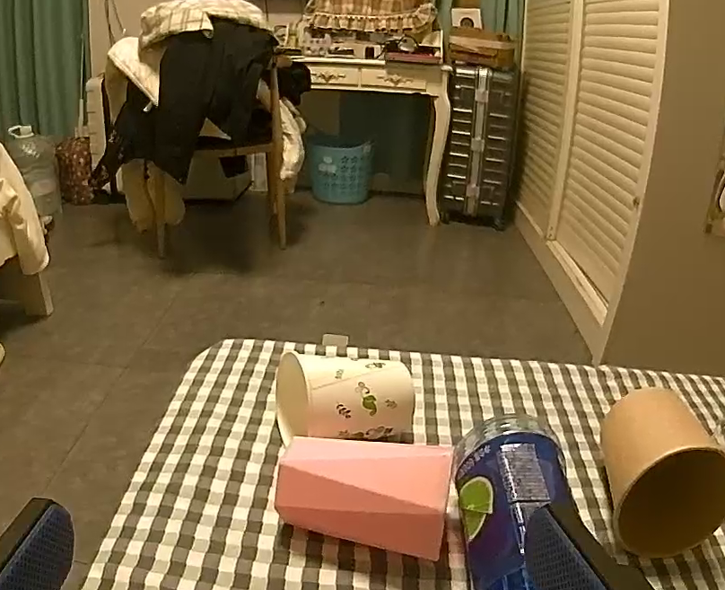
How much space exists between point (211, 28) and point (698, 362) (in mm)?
1713

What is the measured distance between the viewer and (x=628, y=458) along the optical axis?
12.02 inches

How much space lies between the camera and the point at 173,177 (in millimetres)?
1762

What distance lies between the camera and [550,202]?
208.7 centimetres

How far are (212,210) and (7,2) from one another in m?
2.00

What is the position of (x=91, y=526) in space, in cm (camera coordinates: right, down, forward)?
(-48.8, 41.9, 85.4)

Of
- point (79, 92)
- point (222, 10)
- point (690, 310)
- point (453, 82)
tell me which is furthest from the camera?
point (79, 92)

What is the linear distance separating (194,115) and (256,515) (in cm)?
142.8

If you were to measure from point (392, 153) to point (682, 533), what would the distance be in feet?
8.33

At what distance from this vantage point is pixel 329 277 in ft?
6.21

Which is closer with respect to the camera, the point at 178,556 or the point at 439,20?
the point at 178,556

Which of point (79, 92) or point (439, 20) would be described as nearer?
point (439, 20)

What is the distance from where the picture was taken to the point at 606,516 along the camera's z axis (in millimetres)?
332

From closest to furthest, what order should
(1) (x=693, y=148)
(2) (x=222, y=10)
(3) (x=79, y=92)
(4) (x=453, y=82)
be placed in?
1. (1) (x=693, y=148)
2. (2) (x=222, y=10)
3. (4) (x=453, y=82)
4. (3) (x=79, y=92)

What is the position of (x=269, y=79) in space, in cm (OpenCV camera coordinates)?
(-30.4, -75.3, 179.7)

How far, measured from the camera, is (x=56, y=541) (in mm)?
87

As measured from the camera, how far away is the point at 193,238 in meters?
2.13

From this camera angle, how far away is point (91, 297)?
165.0 centimetres

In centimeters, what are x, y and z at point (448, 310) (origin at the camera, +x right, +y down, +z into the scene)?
(27.2, 4.6, 174.1)

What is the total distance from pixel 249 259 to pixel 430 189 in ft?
2.94

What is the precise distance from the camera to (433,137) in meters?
2.33

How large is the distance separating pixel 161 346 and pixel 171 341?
34mm

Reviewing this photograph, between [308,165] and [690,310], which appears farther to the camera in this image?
[308,165]
